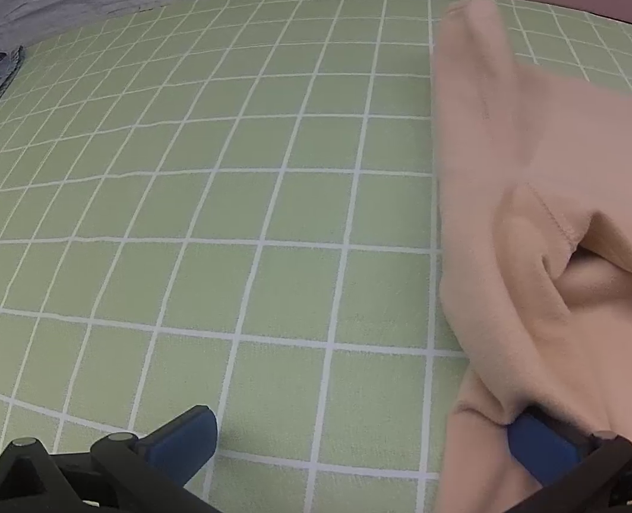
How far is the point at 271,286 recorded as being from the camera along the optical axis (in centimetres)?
18.6

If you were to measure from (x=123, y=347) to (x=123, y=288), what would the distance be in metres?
0.031

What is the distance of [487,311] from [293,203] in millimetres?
114

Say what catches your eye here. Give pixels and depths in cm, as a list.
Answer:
- peach garment (631, 253): 14.0 cm
- green mat (185, 230): 21.1 cm

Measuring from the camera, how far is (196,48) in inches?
12.93

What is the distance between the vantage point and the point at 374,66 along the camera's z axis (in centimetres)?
27.5

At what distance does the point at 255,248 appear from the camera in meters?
0.198

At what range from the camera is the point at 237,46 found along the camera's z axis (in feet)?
1.042

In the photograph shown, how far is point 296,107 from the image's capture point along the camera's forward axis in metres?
0.256

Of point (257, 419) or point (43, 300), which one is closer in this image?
point (257, 419)

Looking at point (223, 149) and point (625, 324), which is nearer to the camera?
point (625, 324)

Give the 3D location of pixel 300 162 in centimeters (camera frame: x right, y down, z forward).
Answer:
(-0.8, -4.8, 22.6)

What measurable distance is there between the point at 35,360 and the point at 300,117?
0.193m

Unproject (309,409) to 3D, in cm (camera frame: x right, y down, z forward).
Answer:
(-0.3, 5.5, 15.3)

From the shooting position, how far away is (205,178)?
23.0 centimetres

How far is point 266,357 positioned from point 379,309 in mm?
48

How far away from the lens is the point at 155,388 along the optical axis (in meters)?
0.166

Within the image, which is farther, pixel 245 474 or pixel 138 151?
pixel 138 151
